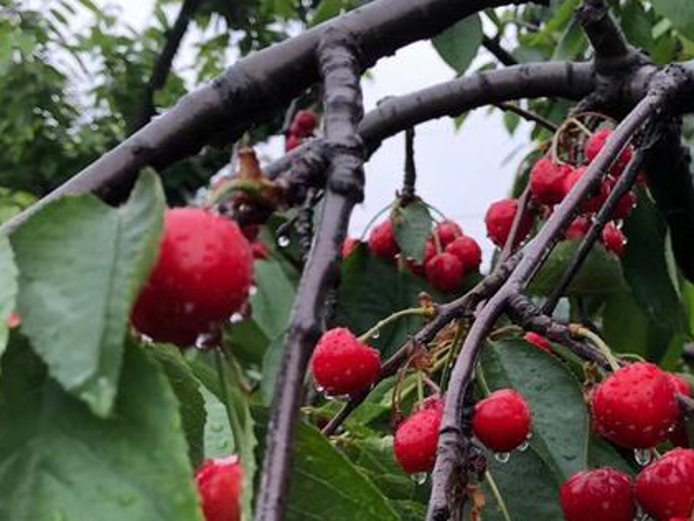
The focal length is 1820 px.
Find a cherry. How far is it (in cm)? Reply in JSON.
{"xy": [195, 277], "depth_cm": 28.2}
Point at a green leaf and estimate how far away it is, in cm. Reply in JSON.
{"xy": [88, 282], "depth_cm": 26.4}
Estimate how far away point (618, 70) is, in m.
0.640
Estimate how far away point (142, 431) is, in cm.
26.9
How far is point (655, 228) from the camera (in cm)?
65.6
